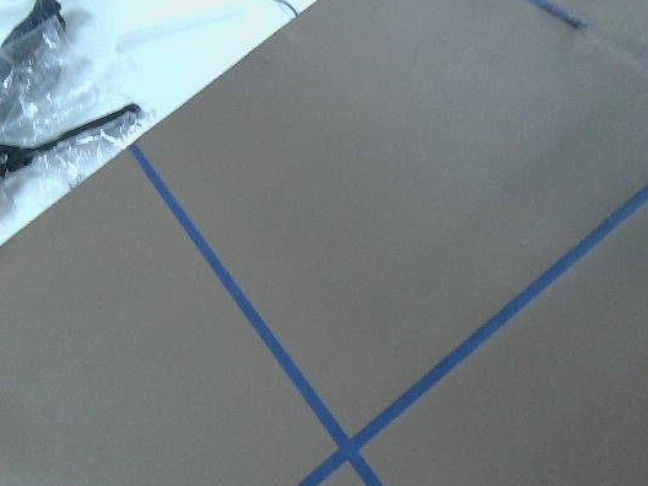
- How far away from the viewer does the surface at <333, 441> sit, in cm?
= 43
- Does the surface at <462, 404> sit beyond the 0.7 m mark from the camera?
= no
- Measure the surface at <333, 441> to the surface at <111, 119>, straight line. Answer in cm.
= 60
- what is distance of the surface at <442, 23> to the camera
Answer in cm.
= 59
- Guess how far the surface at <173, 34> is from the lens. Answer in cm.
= 86
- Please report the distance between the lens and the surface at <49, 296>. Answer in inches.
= 22
